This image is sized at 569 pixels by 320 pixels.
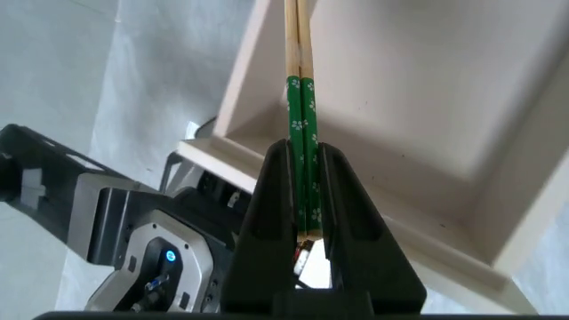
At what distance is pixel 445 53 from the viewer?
0.382 m

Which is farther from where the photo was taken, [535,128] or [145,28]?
[145,28]

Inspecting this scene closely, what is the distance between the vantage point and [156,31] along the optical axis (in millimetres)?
1010

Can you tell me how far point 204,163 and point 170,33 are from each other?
0.841m

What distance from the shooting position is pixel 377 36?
409 mm

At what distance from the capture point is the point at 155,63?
3.405 feet

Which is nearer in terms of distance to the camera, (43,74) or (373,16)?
(373,16)

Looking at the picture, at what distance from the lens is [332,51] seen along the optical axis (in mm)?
435

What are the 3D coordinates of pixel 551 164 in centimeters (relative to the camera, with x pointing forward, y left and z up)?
(26.3, -24.4, -0.6)

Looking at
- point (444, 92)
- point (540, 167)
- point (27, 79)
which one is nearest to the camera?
point (540, 167)

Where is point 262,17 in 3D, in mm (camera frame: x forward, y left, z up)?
(317, 23, 155)

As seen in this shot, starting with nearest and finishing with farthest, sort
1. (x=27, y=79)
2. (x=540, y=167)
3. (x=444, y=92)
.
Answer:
1. (x=540, y=167)
2. (x=444, y=92)
3. (x=27, y=79)

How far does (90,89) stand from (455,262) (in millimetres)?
1276

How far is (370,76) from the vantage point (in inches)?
16.68

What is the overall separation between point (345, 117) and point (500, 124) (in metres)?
0.201

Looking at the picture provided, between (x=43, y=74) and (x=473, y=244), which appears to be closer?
(x=473, y=244)

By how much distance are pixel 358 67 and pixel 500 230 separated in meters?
0.270

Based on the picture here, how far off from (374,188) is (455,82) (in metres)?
0.183

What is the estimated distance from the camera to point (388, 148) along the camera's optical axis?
43.3cm

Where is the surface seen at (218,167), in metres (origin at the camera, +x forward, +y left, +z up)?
(0.328, 0.074, -0.010)

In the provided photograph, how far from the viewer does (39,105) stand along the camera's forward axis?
987 millimetres

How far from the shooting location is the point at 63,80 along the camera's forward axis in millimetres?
1015

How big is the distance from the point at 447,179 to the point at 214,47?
2.595ft
